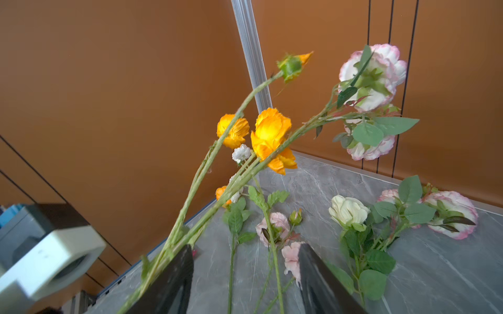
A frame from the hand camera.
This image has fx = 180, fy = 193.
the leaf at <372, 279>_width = 1.5 inches
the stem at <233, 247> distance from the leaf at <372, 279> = 10.5 inches
